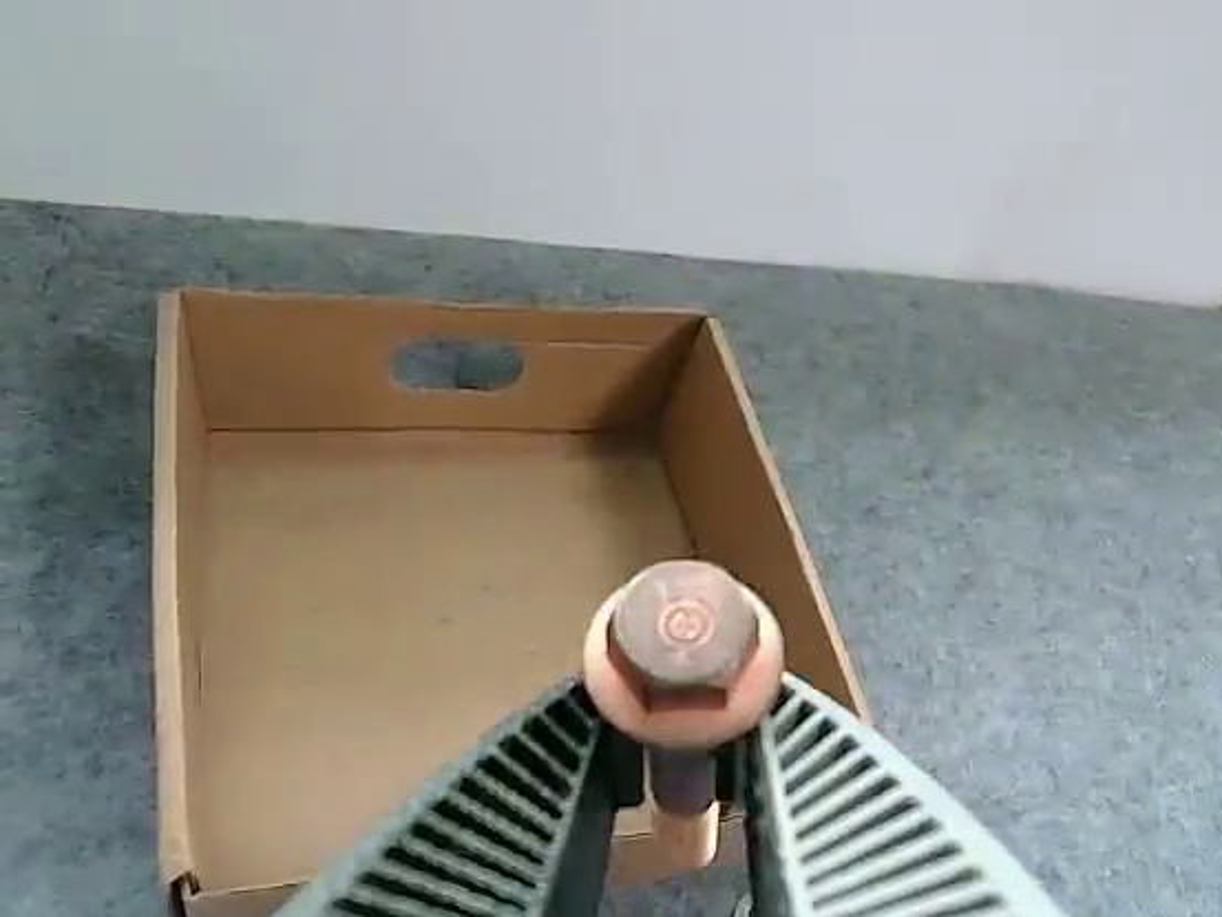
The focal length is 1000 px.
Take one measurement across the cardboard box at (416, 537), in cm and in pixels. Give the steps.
Real span ≈ 19.0 cm
Edge pixels: (155, 632), (753, 416)
Apparent span = √((753 − 155)² + (632 − 416)²) = 636 px
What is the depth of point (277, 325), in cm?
32.4
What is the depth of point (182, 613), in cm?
25.0
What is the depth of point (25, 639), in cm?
29.9
